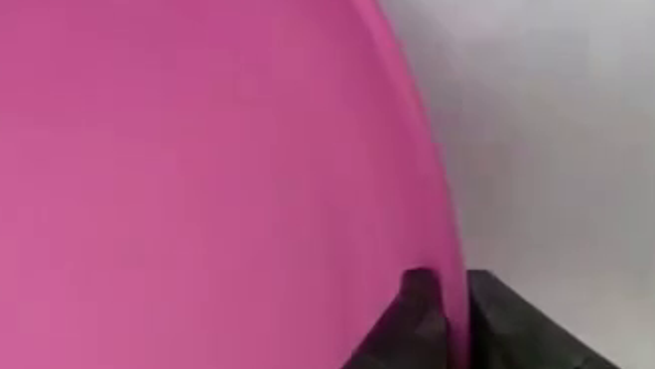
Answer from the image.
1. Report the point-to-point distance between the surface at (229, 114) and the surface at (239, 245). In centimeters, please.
2.8cm
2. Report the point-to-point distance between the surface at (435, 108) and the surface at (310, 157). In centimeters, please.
3.4cm
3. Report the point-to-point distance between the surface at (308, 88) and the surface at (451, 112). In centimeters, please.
3.6cm
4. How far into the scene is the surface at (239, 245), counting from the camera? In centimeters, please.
14.0cm
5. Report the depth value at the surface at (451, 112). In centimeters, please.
14.2cm
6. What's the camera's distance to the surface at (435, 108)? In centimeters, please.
14.3cm
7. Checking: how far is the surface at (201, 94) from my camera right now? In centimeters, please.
13.8cm
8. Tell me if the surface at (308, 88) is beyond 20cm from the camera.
no
